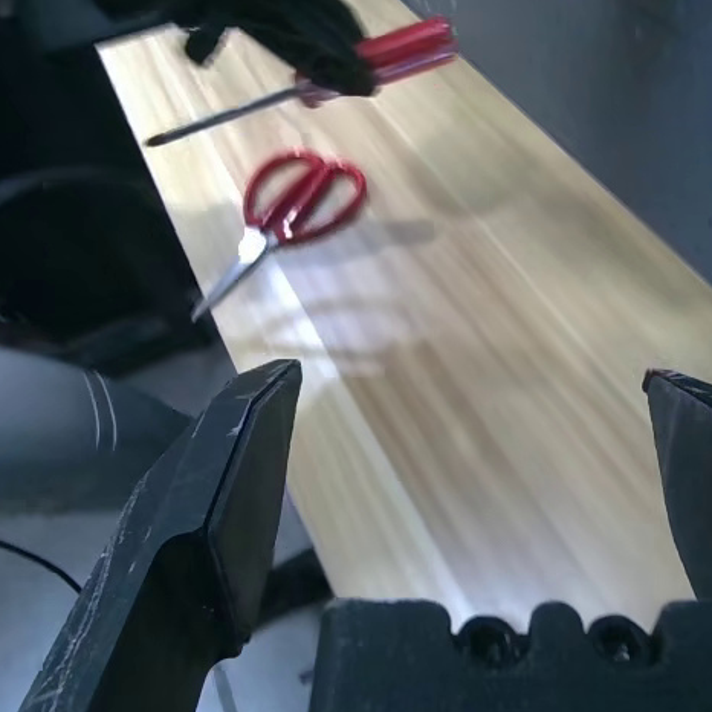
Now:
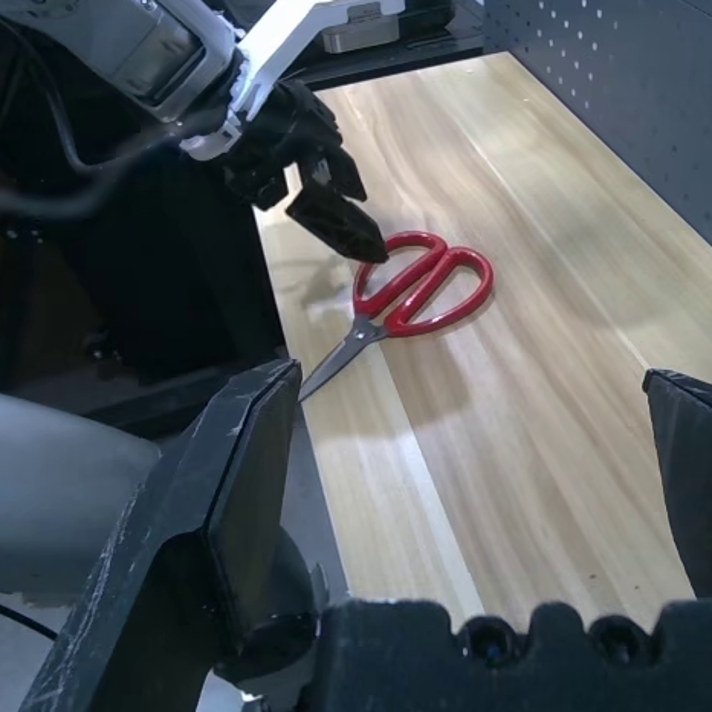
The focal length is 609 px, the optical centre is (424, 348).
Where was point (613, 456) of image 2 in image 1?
[475, 317]
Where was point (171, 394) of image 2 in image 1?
[87, 347]
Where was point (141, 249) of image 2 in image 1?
[27, 203]
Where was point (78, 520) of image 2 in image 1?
[26, 433]
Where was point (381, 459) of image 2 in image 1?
[285, 345]
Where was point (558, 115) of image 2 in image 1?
hidden
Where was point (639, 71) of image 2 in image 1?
out of view
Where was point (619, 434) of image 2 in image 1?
[479, 300]
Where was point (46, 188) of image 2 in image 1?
out of view
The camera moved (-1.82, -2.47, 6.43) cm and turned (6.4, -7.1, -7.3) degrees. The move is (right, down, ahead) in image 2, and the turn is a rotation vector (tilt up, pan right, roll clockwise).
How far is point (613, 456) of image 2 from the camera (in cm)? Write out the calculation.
Match in image 1: (475, 317)
Lens distortion: small
Corrected for the turn = (475, 317) rotated by (-6.4, 7.1, 7.3) degrees = (551, 397)
Shift in x = 551 − 613 = -62 px
Pixels from centre = 551 − 424 = 127 px
Depth = (focal length × move right − pixels from centre × move ahead) / shift = (609 × (-1.82) − 127 × 6.43) / (-62) = (-1108.38 − 816.61) / (-62) = -1924.99 / (-62) = 31.0 cm
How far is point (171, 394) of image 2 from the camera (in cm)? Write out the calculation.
Match in image 1: (87, 347)
Lens distortion: small
Corrected for the turn = (87, 347) rotated by (-6.4, 7.1, 7.3) degrees = (177, 377)
Shift in y = 377 − 394 = -17 px
Pixels from centre = 377 − 348 = 29 px
Depth = (focal length × move down − pixels from centre × move ahead) / shift = (609 × (-2.47) − 29 × 6.43) / (-17) = (-1504.23 − 186.47) / (-17) = -1690.7 / (-17) = 99.5 cm
